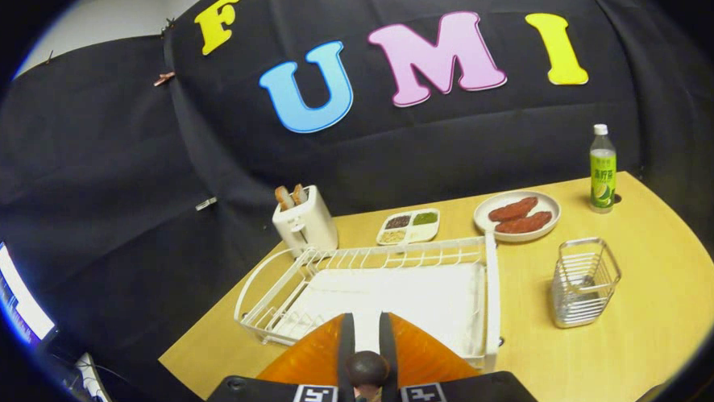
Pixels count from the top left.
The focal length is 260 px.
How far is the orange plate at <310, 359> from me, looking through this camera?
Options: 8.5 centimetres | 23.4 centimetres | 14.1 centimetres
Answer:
8.5 centimetres
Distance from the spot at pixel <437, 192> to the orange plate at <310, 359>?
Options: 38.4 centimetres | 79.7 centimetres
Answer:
79.7 centimetres
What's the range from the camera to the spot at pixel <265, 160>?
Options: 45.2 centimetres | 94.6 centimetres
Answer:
94.6 centimetres
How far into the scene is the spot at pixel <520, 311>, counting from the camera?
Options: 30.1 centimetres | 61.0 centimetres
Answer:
30.1 centimetres
